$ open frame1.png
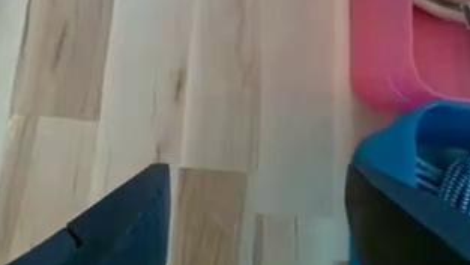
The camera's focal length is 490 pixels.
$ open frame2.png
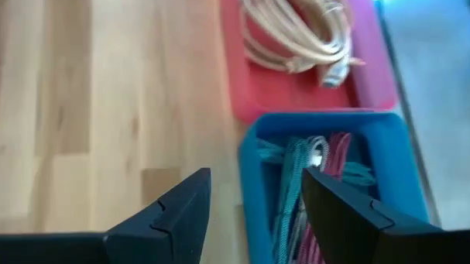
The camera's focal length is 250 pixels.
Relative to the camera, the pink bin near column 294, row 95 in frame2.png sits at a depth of 32.2 centimetres.
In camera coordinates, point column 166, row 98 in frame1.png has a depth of 26.3 centimetres.
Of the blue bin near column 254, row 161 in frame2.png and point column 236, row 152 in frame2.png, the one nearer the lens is the blue bin near column 254, row 161 in frame2.png.
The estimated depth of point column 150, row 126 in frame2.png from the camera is 25.7 centimetres.
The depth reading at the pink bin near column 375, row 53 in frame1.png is 26.8 centimetres.
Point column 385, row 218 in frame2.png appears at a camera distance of 6.2 centimetres.
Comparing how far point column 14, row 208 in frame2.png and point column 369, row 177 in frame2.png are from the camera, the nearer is point column 14, row 208 in frame2.png.
